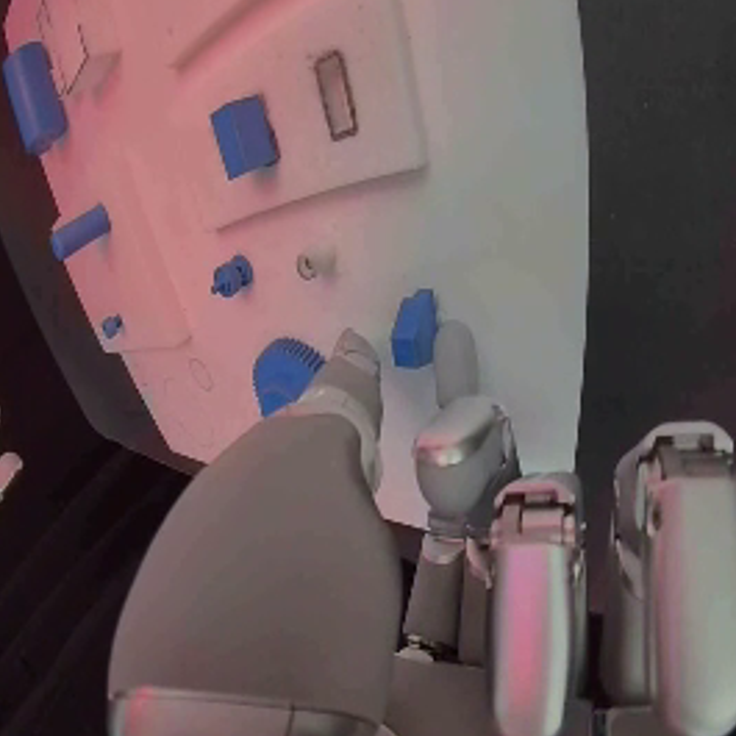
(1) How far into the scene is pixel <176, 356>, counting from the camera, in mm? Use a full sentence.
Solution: Pixel <176, 356> appears at a camera distance of 277 millimeters.
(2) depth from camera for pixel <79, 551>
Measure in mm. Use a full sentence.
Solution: The camera is separated from pixel <79, 551> by 647 millimeters.
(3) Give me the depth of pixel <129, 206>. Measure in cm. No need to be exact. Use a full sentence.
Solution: Relative to the camera, pixel <129, 206> sits at a depth of 21 centimeters.
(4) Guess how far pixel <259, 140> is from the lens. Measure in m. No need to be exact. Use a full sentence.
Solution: Relative to the camera, pixel <259, 140> sits at a depth of 0.14 meters.
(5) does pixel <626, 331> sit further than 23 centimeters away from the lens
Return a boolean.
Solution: false
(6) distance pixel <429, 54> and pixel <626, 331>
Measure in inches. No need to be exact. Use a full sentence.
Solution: The 3D distance between pixel <429, 54> and pixel <626, 331> comes to 4 inches.
